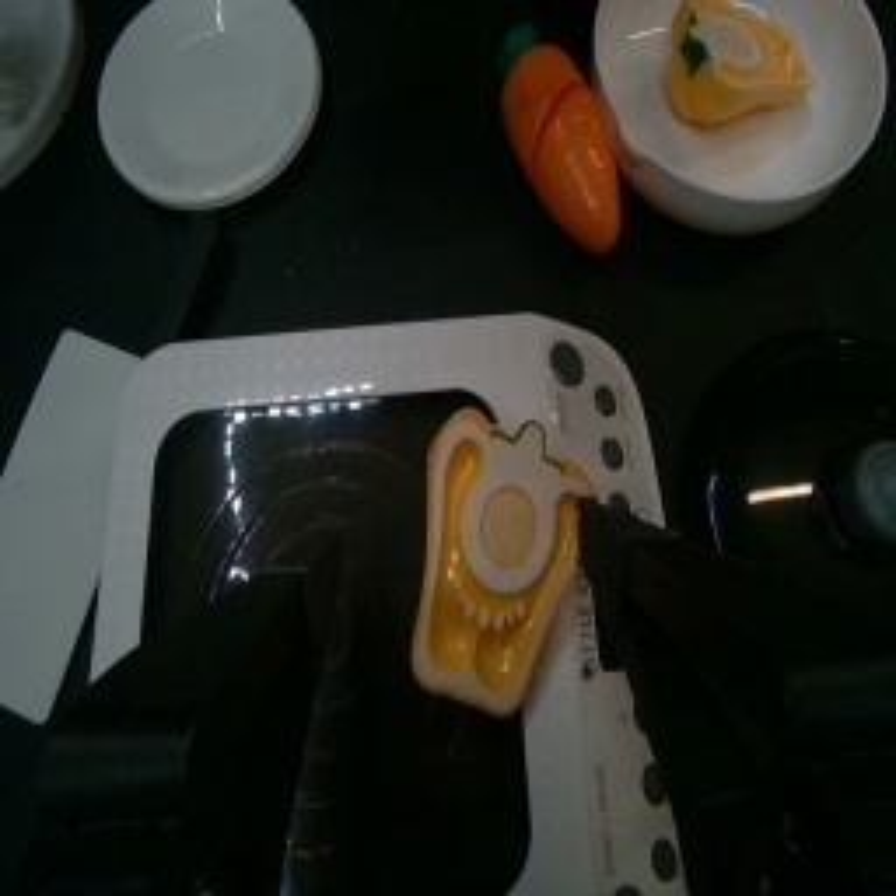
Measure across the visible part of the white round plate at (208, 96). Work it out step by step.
Real size ≈ 10.5 cm
Opposite edges: (99, 105), (316, 105)
Size in the image = 316 - 99 = 217 px
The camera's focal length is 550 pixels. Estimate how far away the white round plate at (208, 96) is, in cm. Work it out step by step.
Distance = focal length × real size / size in the image = 550 × 10.5 / 217 = 26.6 cm
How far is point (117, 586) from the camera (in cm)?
17.6
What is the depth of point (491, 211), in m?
0.254
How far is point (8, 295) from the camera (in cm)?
24.6
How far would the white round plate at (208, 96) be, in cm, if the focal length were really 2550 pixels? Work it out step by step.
Distance = focal length × real size / size in the image = 2550 × 10.5 / 217 = 123.4 cm
